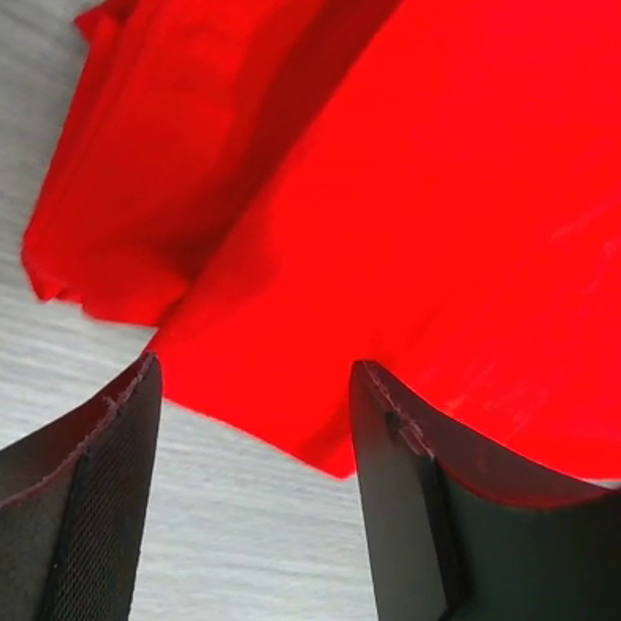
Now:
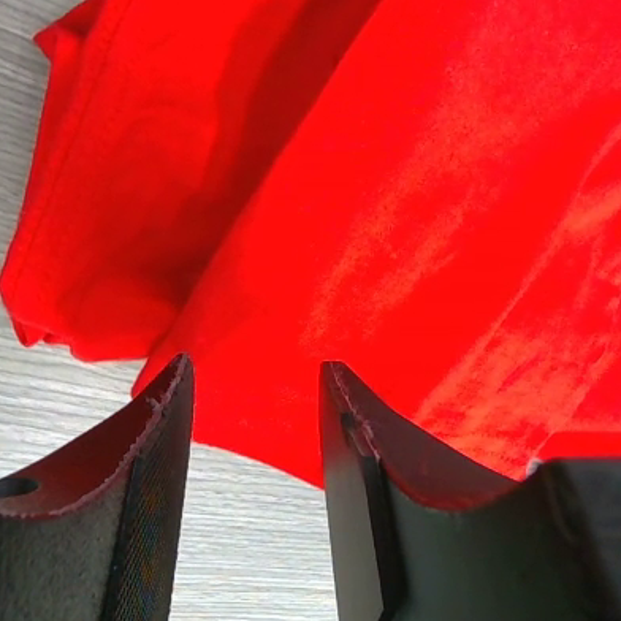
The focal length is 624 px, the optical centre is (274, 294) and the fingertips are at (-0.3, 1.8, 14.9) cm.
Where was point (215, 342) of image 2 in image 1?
[219, 320]
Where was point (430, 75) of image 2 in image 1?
[436, 84]
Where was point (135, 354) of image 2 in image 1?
[146, 321]
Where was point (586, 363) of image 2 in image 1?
[551, 368]
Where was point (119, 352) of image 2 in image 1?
[131, 317]
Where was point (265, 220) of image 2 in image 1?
[270, 208]
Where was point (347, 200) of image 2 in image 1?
[346, 195]
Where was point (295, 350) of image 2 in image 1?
[295, 334]
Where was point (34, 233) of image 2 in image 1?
[57, 201]
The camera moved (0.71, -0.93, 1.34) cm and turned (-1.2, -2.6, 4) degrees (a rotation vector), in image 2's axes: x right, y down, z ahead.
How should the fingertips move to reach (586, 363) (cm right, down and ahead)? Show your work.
Same point in image 1: (551, 368)
Lens distortion: small
Corrected for the turn = (551, 368) rotated by (1.2, 2.6, -4) degrees = (589, 335)
Parallax in y = 335 − 363 = -28 px
Pixels from centre = 335 − 294 = 41 px
Depth = (focal length × move down − pixels from centre × move ahead) / parallax = (624 × (-0.93) − 41 × 1.34) / (-28) = (-580.32 − 54.94) / (-28) = -635.26 / (-28) = 22.7 cm
Right of the camera ≈ 11.5 cm
Down from the camera ≈ 2.5 cm
Offset = (right, down, depth) − fingertips = (11.5, 2.5, 22.7) − (-0.3, 1.8, 14.9) = (11.8, 0.7, 7.8) cm
Between the fingers? no
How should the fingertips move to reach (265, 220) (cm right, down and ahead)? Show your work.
Same point in image 1: (270, 208)
Lens distortion: small
Corrected for the turn = (270, 208) rotated by (1.2, 2.6, -4) degrees = (292, 194)
Parallax in x = 292 − 265 = 27 px
Pixels from centre = 292 − 274 = 18 px
Depth = (focal length × move right − pixels from centre × move ahead) / parallax = (624 × 0.71 − 18 × 1.34) / 27 = (443.04 − 24.12) / 27 = 418.92 / 27 = 15.5 cm
Right of the camera = (x − centre x) × depth / focal length = (265 − 274) × 15.5 / 624 = -0.2 cm
Down from the camera = (y − centre y) × depth / focal length = (220 − 294) × 15.5 / 624 = -1.8 cm
Offset = (right, down, depth) − fingertips = (-0.2, -1.8, 15.5) − (-0.3, 1.8, 14.9) = (0.1, -3.6, 0.6) cm
Between the fingers? no
